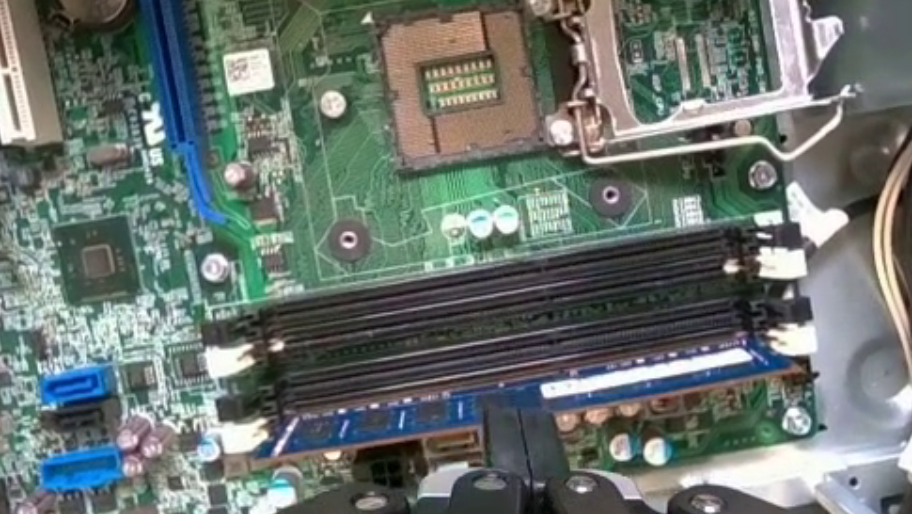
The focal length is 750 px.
Question: How distant is the ram at (672, 377) from the CPU socket at (456, 80), in cm? Round it.
Answer: about 10 cm

Question: depth from camera for the ram at (672, 377)
Answer in cm. Round it.
Answer: about 18 cm

Question: Hey, how wide's the CPU socket at (456, 80), in cm? Round it.
Answer: about 4 cm

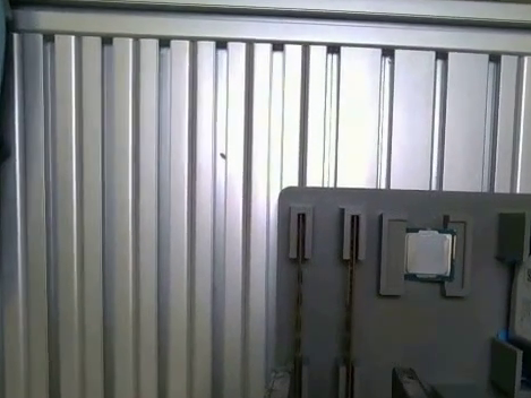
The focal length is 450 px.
Question: How distant is the processor chip at (430, 254) from the grey fixture tray at (422, 355), in cm? Round it.
Answer: about 8 cm

Question: depth from camera for the grey fixture tray at (422, 355)
Answer in cm. Round it.
Answer: about 33 cm

Question: Hey, how wide's the processor chip at (430, 254), in cm? Round it.
Answer: about 3 cm

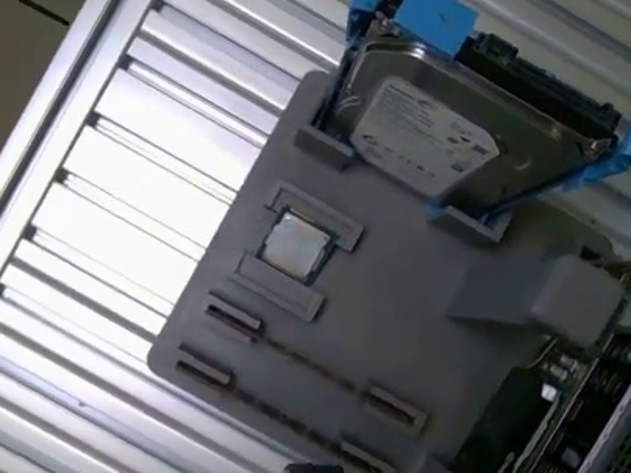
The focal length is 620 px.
Question: depth from camera for the small square chip at (292, 247)
Answer in cm. Round it.
Answer: about 36 cm

Question: Hey, how wide's the small square chip at (292, 247), in cm? Round it.
Answer: about 3 cm

